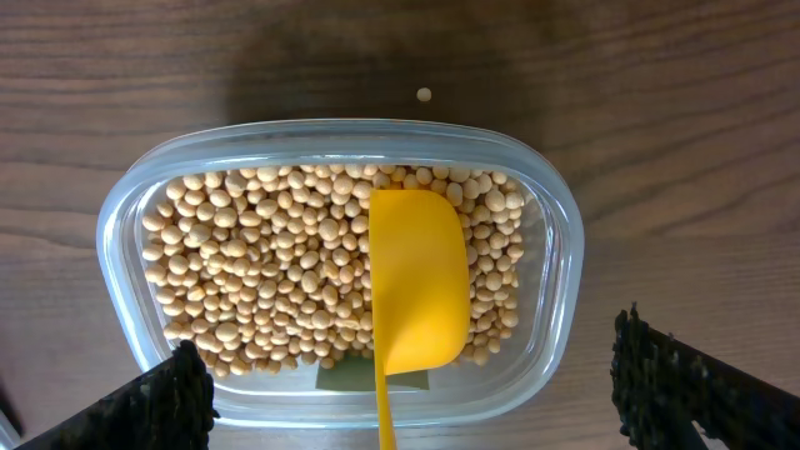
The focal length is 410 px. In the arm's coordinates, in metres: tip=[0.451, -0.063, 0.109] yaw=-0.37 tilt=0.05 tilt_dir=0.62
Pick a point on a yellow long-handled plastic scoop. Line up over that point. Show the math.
Yellow long-handled plastic scoop: at (419, 275)
Where the gripper would land: (393, 286)
Offset right in the picture ≈ 0.009 m
Offset up in the picture ≈ 0.002 m
Picture right, in the arm's axes = (cos(yaw), sin(yaw)) = (cos(-0.37), sin(-0.37)) = (0.932, -0.362)
Picture up, in the arm's axes = (-sin(yaw), cos(yaw)) = (0.362, 0.932)
Move = offset right × picture right + offset up × picture up = 0.009 × (0.932, -0.362) + 0.002 × (0.362, 0.932) = (0.009, -0.001) m
Target = tip + move = (0.451, -0.063) + (0.009, -0.001) = (0.460, -0.064) m
Distance to move = √(0.009² + (-0.001)²) = 0.009 m
Lined up before moving (within 0.02 m)? 0.009 < 0.02, so yes
